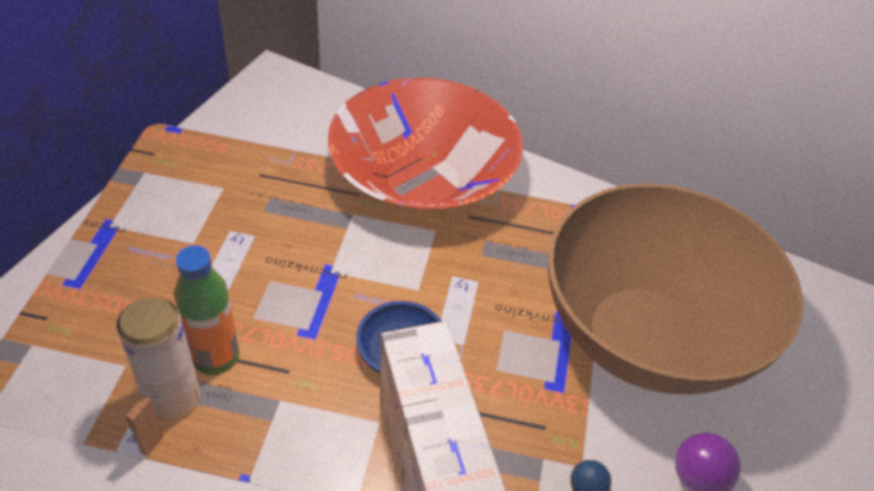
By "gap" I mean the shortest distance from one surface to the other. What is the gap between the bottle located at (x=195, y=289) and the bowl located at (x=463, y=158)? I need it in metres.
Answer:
0.201
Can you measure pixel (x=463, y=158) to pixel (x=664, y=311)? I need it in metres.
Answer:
0.311
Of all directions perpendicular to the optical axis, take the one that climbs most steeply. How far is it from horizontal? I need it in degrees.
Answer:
42
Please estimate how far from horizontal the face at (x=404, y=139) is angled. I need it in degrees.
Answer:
44
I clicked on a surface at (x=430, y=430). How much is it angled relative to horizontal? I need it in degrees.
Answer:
0
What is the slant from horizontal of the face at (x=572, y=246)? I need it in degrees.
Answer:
64
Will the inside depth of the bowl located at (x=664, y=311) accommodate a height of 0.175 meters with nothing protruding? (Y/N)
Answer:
N
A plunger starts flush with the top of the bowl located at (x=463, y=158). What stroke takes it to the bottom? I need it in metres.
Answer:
0.067
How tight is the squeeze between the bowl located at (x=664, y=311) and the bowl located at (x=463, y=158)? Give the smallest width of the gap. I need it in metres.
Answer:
0.094
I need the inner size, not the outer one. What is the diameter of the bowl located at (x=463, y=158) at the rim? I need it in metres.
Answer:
0.222
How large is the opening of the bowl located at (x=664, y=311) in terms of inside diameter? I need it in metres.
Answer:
0.244
